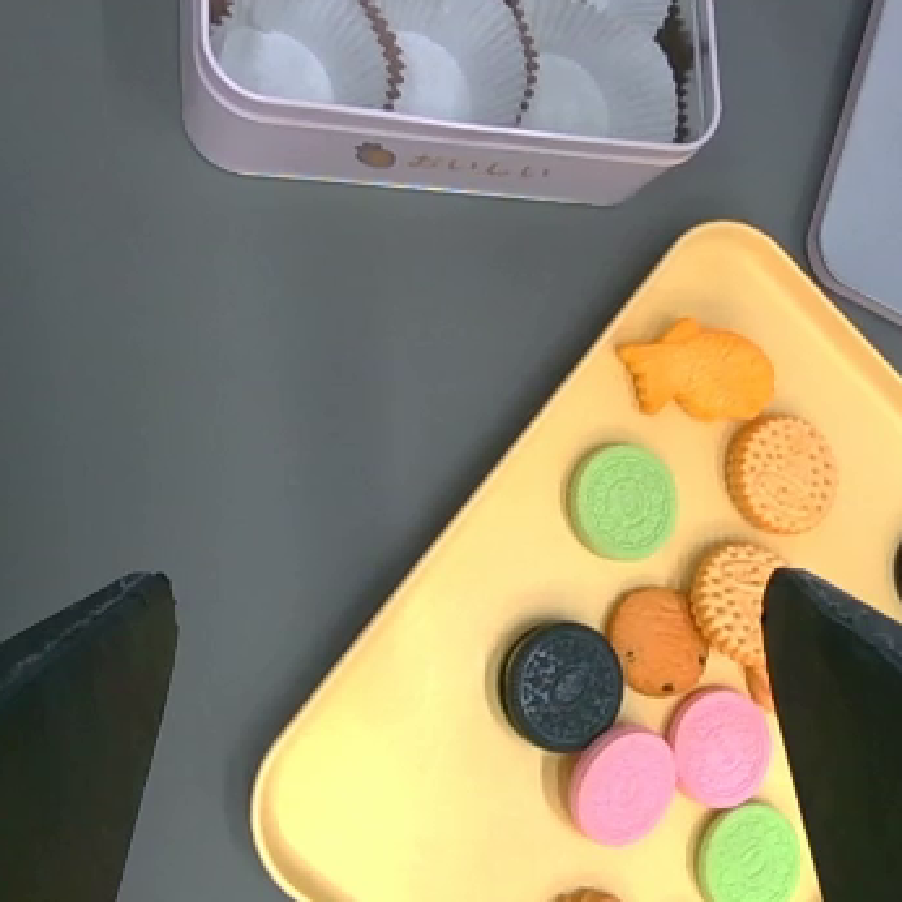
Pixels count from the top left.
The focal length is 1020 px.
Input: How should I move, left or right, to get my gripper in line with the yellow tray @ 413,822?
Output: left
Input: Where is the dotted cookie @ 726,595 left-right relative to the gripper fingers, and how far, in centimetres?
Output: right: 9.9
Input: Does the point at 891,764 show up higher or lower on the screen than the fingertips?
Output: lower
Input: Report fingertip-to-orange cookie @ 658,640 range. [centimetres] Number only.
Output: 25.2
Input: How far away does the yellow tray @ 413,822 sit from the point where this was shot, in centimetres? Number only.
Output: 35.2
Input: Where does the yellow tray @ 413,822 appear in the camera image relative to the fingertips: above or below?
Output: below
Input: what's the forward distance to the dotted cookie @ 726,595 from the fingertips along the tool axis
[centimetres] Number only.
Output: 13.1
